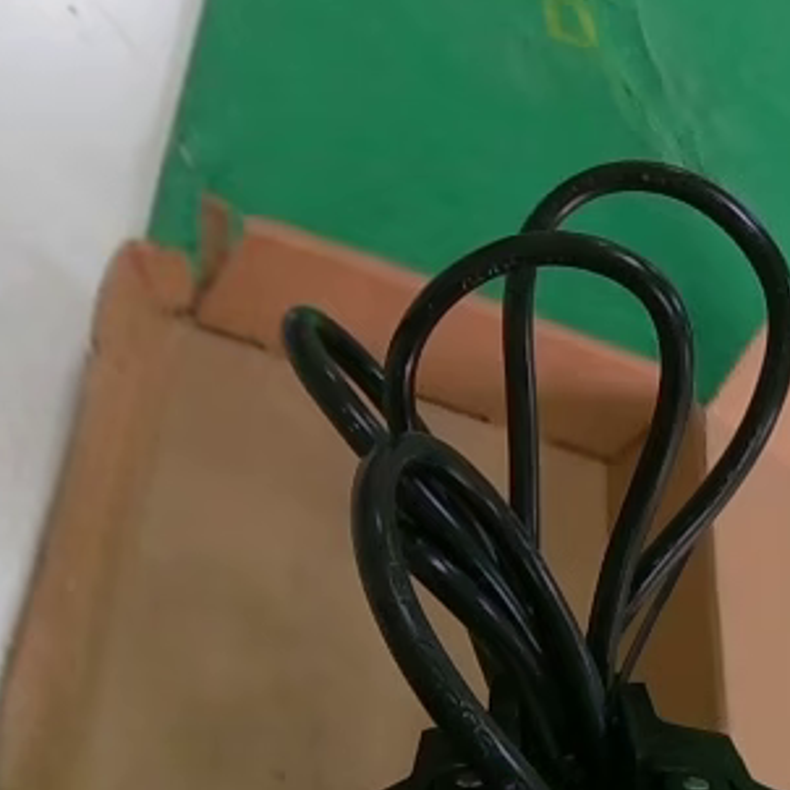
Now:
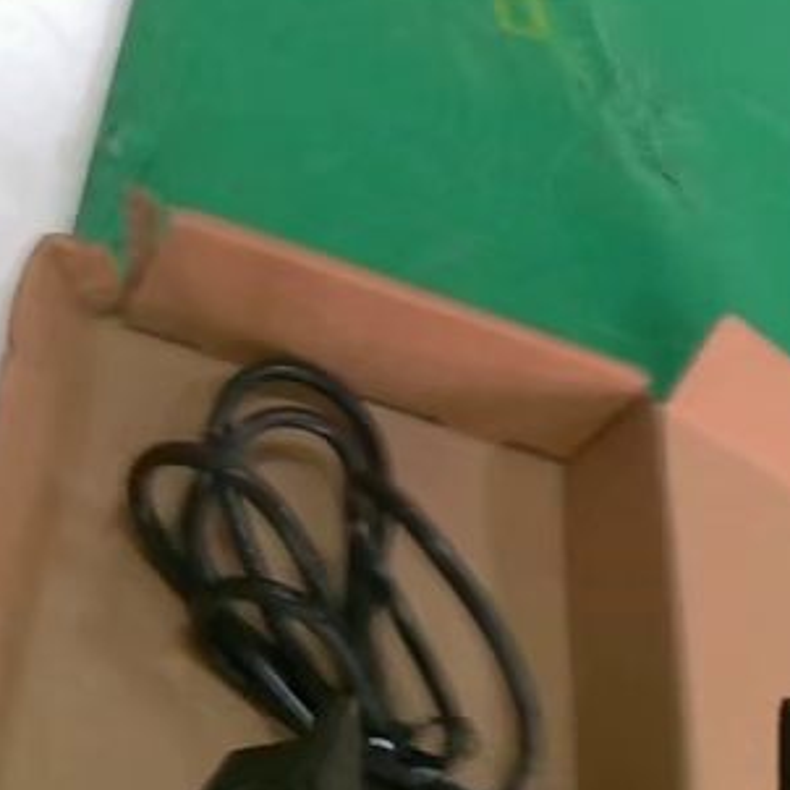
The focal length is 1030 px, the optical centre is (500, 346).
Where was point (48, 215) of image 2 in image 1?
[126, 221]
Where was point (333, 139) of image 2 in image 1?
[391, 146]
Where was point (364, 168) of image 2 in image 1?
[420, 174]
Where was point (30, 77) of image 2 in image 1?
[107, 87]
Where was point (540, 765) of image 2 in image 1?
hidden
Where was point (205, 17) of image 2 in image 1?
[270, 27]
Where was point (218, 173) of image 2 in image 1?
[282, 179]
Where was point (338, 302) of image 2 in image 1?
[398, 305]
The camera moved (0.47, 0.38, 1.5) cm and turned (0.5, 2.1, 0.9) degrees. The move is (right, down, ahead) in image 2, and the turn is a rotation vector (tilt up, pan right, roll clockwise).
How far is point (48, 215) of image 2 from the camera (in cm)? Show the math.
Match in image 1: (126, 221)
Lens distortion: small
Corrected for the turn = (126, 221) rotated by (-0.5, -2.1, -0.9) degrees = (81, 235)
Disparity in x = 81 - 48 = 33 px
Pixels from centre = 81 - 500 = -419 px
Depth = (focal length · move right - pixels from centre · move ahead) / disparity = (1030 · 0.47 - (-419) · 1.5) / 33 = (484.1 - (-628.5)) / 33 = 1112.6 / 33 = 33.7 cm
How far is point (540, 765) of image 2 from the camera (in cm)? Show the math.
Match in image 1: hidden, so can't triangulate
Depth ≈ 33.5 cm
